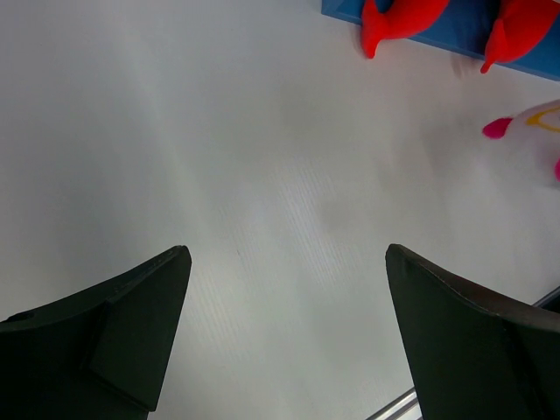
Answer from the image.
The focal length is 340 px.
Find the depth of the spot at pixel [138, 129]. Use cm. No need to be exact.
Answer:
It's about 35 cm away.
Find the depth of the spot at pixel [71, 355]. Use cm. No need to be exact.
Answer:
It's about 7 cm away.
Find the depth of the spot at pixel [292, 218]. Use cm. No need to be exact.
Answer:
It's about 40 cm away.
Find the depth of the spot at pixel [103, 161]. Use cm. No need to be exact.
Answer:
It's about 33 cm away.
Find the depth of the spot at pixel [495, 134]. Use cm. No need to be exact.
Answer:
It's about 51 cm away.
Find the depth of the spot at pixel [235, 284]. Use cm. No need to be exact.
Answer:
It's about 38 cm away.
